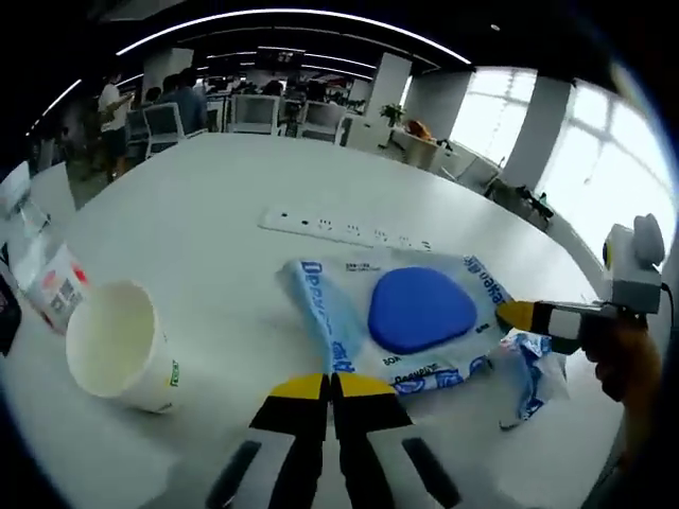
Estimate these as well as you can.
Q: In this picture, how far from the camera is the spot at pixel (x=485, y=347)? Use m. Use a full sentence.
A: Along the camera's viewing axis, the spot at pixel (x=485, y=347) is 0.168m out.
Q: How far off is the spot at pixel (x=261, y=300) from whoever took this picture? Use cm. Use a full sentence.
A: Seen from the camera, the spot at pixel (x=261, y=300) lies at a depth of 19.9cm.
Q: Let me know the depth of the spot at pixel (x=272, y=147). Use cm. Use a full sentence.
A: The spot at pixel (x=272, y=147) has a depth from the camera of 55.9cm.
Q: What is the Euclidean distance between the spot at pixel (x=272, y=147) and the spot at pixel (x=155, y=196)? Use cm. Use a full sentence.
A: Taking depth into account, the spot at pixel (x=272, y=147) and the spot at pixel (x=155, y=196) are 37.8cm apart.
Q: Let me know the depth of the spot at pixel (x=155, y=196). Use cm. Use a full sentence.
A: Looking through the camera, the spot at pixel (x=155, y=196) is about 28.1cm away.
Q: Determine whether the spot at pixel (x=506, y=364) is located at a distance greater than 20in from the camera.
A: nope
